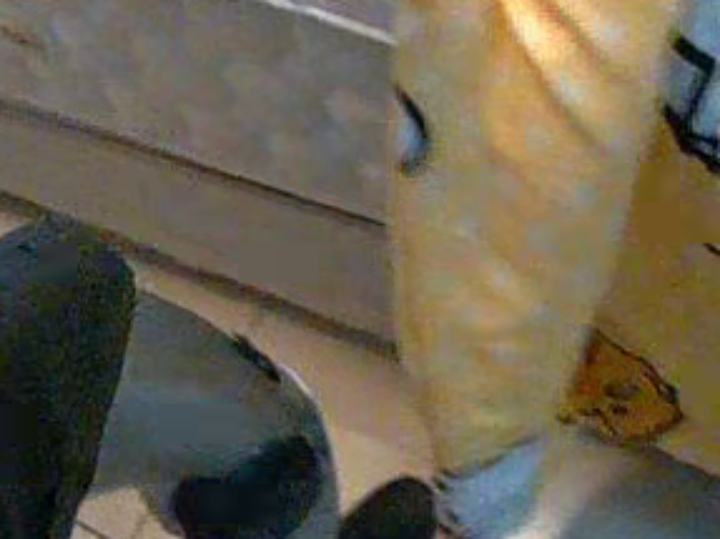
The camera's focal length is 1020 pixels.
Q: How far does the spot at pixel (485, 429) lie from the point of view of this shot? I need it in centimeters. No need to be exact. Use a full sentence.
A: The z-distance from the camera to the spot at pixel (485, 429) is 44 cm.
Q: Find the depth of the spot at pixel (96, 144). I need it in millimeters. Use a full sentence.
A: The range from the camera to the spot at pixel (96, 144) is 799 mm.
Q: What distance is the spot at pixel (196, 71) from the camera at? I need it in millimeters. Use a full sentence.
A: Along the camera's viewing axis, the spot at pixel (196, 71) is 602 mm out.
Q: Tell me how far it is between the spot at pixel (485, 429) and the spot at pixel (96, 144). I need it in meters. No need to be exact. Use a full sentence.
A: Going straight from the spot at pixel (485, 429) to the spot at pixel (96, 144) covers 0.47 m.
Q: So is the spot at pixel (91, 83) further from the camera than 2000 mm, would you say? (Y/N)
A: N
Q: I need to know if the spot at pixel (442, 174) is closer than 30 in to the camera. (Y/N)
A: Y
